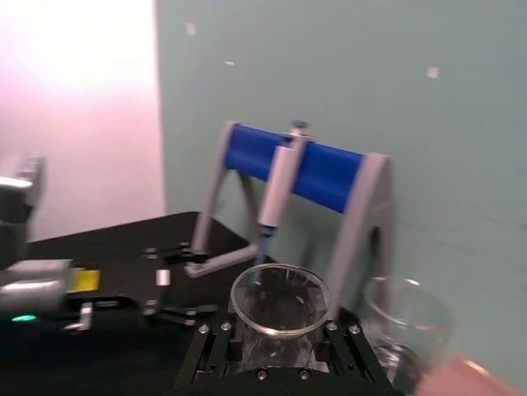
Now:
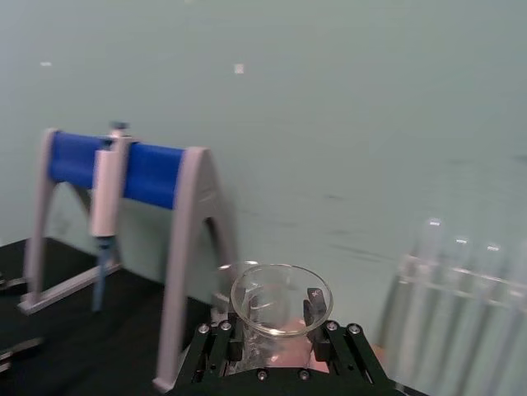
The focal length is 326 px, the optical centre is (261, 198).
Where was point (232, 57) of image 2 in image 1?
[426, 60]
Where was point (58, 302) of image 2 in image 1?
[213, 273]
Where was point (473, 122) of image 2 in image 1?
out of view
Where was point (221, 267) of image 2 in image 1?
[375, 278]
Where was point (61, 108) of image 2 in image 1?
[235, 102]
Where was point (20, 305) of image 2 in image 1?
[186, 268]
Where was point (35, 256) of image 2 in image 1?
[203, 231]
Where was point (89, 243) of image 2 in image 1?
[238, 226]
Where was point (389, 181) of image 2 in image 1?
out of view
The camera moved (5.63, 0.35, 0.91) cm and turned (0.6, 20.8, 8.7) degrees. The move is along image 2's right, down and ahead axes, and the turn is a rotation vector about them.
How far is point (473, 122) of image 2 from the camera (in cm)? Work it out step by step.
Same point in image 1: out of view, so can't triangulate
Depth ≈ 29.0 cm
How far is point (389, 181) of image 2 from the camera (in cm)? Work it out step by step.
Same point in image 1: out of view, so can't triangulate
Depth ≈ 34.0 cm
